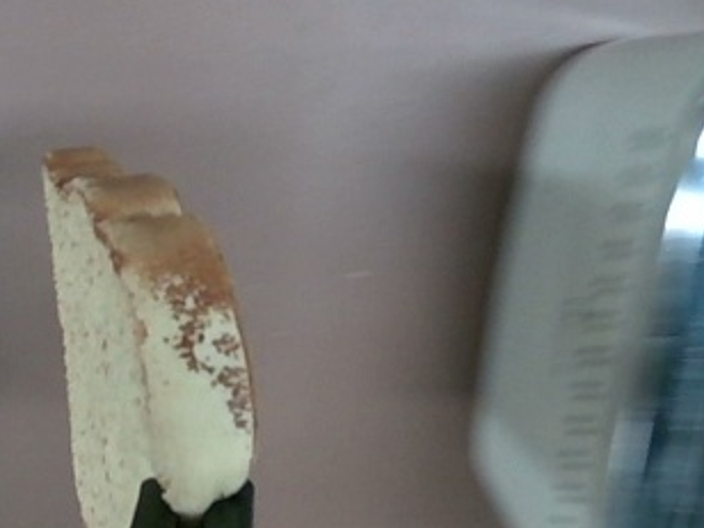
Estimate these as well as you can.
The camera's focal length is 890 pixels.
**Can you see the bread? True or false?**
true

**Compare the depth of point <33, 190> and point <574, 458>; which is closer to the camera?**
point <574, 458>

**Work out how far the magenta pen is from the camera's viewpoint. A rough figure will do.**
not in the image

